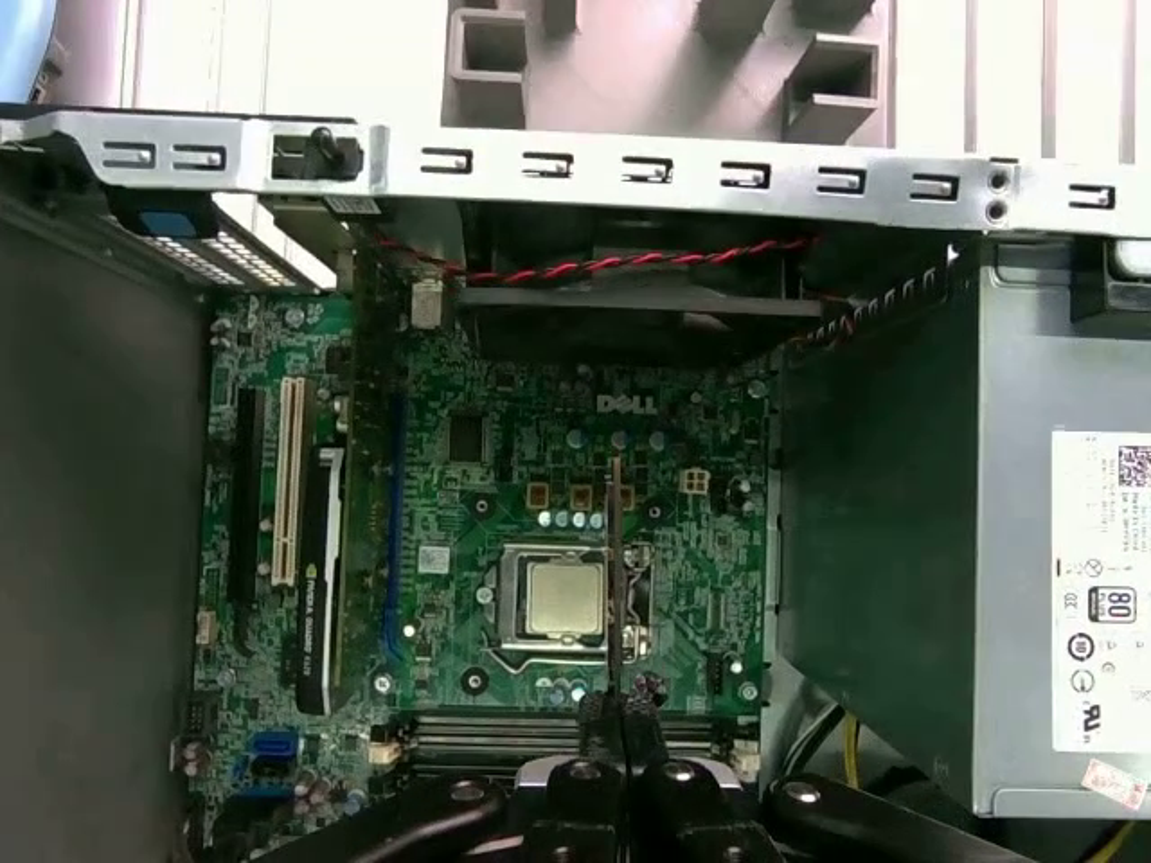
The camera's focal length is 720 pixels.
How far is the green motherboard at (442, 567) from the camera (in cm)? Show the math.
Actual span ≈ 24.3 cm
Endpoints: (204, 561), (763, 577)
Apparent span = √((763 − 204)² + (577 − 561)²) = 559 px
Distance = focal length × actual span ÷ apparent span = 720 × 24.3 ÷ 559 = 31.3 cm
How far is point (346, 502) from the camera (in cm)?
23.7
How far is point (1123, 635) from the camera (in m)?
0.173
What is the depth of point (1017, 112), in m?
0.340
